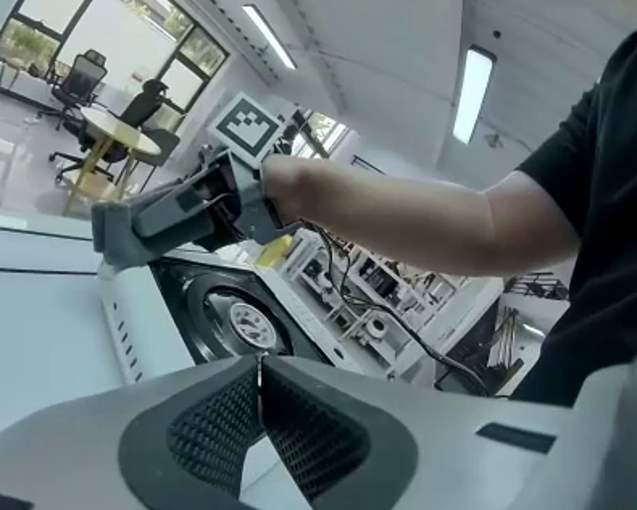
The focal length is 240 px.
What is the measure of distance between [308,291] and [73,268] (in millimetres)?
3767

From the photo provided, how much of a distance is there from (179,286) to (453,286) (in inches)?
156.42

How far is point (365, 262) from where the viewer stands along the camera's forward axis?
13.239 ft

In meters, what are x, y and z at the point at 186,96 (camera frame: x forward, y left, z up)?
(3.816, 2.521, 3.231)

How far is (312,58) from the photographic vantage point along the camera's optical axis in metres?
2.992

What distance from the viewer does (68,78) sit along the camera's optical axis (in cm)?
169.1

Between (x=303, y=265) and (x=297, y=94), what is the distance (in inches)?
144.94

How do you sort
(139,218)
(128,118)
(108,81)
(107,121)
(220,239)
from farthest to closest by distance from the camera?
1. (108,81)
2. (128,118)
3. (107,121)
4. (220,239)
5. (139,218)

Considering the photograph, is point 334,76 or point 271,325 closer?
point 271,325

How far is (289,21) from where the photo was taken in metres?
2.292

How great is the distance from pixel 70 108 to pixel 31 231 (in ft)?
12.756

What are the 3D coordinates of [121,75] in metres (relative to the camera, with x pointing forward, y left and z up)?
(2.573, 3.124, 3.049)

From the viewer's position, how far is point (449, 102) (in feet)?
7.786

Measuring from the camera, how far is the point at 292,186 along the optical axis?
25.8cm

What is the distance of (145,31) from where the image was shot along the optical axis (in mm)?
2390

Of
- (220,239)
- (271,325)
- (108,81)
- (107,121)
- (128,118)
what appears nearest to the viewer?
(220,239)

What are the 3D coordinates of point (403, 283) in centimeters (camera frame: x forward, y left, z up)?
(368.6, -127.8, -42.3)

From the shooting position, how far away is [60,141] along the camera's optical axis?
163.1 centimetres

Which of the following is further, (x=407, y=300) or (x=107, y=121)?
(x=407, y=300)

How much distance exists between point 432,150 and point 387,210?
434.0 centimetres

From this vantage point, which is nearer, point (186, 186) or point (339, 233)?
point (186, 186)

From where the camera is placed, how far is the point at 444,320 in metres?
3.575

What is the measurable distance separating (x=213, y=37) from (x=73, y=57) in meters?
2.615
